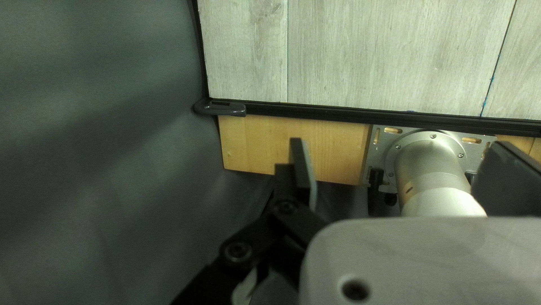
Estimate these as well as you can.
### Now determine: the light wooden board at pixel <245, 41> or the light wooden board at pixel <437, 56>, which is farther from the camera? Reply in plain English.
That's the light wooden board at pixel <245, 41>.

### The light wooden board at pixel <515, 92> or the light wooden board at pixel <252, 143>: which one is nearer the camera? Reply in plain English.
That's the light wooden board at pixel <515, 92>.

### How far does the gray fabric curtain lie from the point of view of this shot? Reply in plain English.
38.6 cm or so.

